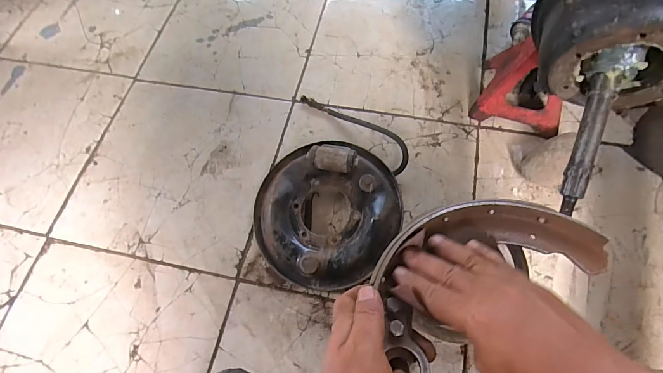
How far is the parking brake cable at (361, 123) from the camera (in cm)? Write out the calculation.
Opposite edges: (303, 95), (402, 172)
Physical size ≈ 26.3 cm
Apparent size = √((402 − 303)² + (172 − 95)²) = 125 px
Focal length ≈ 360 px
Depth = focal length × physical size / apparent size = 360 × 26.3 / 125 = 75.7 cm
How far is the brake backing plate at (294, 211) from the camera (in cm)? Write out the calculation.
Opposite edges: (327, 141), (327, 291)
Physical size ≈ 27.6 cm
Apparent size = 291 − 141 = 150 px
Depth = focal length × physical size / apparent size = 360 × 27.6 / 150 = 66.2 cm
